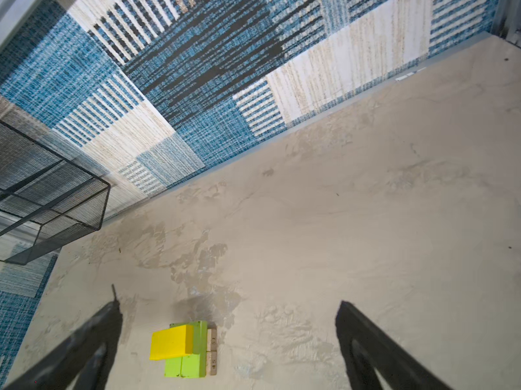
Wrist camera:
how far left right up down to get on the smooth yellow bar
Answer:
Left by 6.9 cm, down by 19.9 cm.
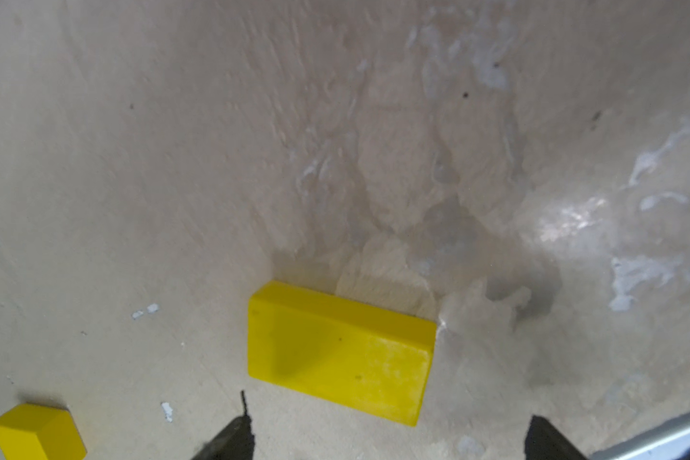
how far left right up down to get on the smooth yellow bar at (x=332, y=347)
Answer:
Left by 1.7 cm, up by 1.7 cm.
